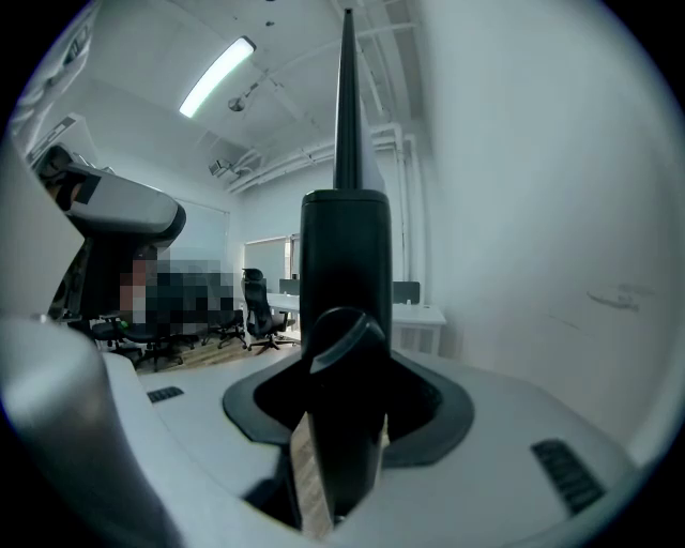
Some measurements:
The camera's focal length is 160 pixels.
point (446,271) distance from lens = 144.3 cm
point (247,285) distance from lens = 171.5 cm
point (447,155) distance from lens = 101.8 cm
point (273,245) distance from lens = 276.6 cm
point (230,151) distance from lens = 245.8 cm
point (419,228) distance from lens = 167.4 cm
